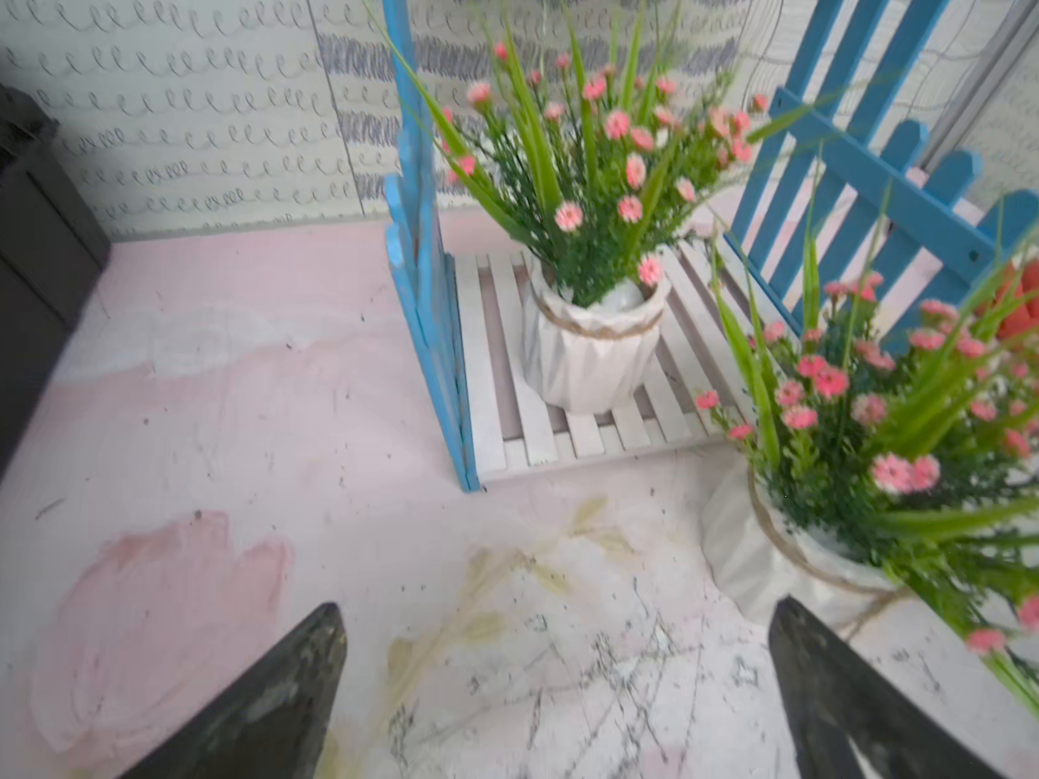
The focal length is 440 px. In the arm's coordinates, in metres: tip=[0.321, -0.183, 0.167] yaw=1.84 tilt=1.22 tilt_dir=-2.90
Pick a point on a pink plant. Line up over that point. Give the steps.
Pink plant: pixel (797, 417)
Going straight down, the gripper lands at: (536, 724)
Offset right in the image ≈ 0.079 m
Offset up in the image ≈ 0.061 m
Image right, in the arm's axes = (cos(yaw), sin(yaw)) = (cos(1.84), sin(1.84)) = (-0.266, 0.964)
Image up, in the arm's axes = (-sin(yaw), cos(yaw)) = (-0.964, -0.266)
Move = offset right × image right + offset up × image up = 0.079 × (-0.266, 0.964) + 0.061 × (-0.964, -0.266) = (-0.080, 0.060) m
Target = tip + move = (0.321, -0.183) + (-0.080, 0.060) = (0.241, -0.123) m
Length of the move = √((-0.080)² + 0.060²) = 0.100 m
Lined up already (within 0.02 m)? 0.100 ≥ 0.02, so no
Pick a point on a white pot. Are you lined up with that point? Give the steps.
White pot: pixel (586, 361)
Going straight down, the gripper lands at: (536, 724)
Offset right in the image ≈ 0.022 m
Offset up in the image ≈ 0.156 m
Image right, in the arm's axes = (cos(yaw), sin(yaw)) = (cos(1.84), sin(1.84)) = (-0.266, 0.964)
Image up, in the arm's axes = (-sin(yaw), cos(yaw)) = (-0.964, -0.266)
Move = offset right × image right + offset up × image up = 0.022 × (-0.266, 0.964) + 0.156 × (-0.964, -0.266) = (-0.156, -0.020) m
Target = tip + move = (0.321, -0.183) + (-0.156, -0.020) = (0.165, -0.203) m
Length of the move = √((-0.156)² + (-0.020)²) = 0.157 m
Lined up (within 0.02 m)? 0.157 ≥ 0.02, so no
